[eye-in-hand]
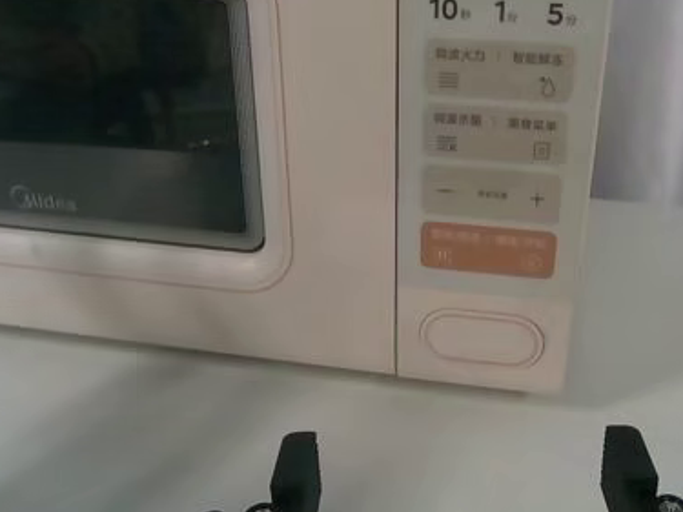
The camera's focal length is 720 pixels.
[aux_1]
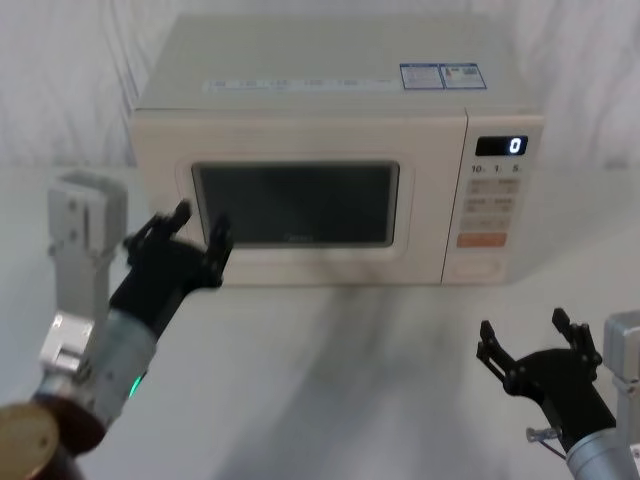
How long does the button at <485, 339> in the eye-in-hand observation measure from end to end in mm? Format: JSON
{"result_mm": 57}
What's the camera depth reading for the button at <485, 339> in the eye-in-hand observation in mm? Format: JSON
{"result_mm": 331}
